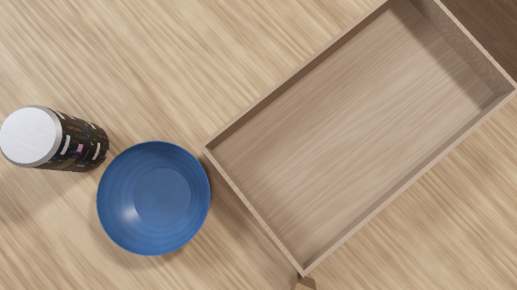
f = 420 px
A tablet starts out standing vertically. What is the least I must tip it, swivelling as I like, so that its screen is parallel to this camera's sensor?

82 degrees

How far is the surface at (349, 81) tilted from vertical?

90 degrees

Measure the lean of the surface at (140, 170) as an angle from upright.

59 degrees

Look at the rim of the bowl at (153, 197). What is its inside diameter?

13.5 centimetres

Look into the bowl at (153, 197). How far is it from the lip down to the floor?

3.5 centimetres

